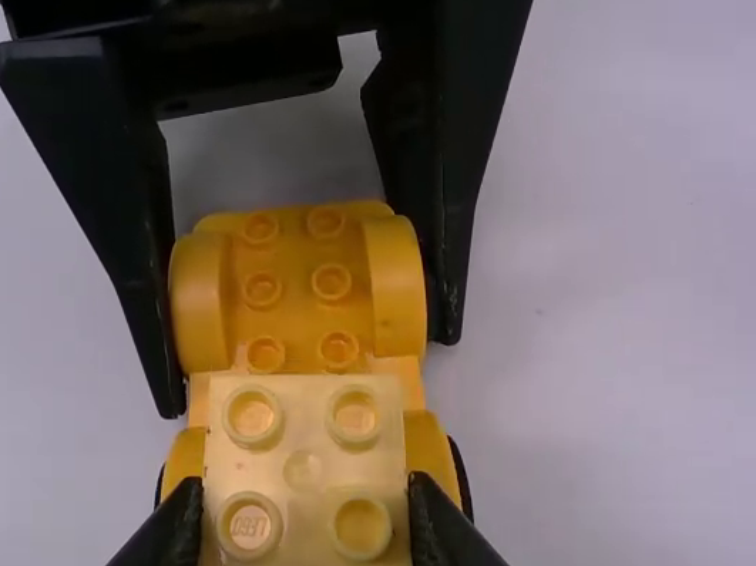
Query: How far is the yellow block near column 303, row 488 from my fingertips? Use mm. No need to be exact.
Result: ~10 millimeters
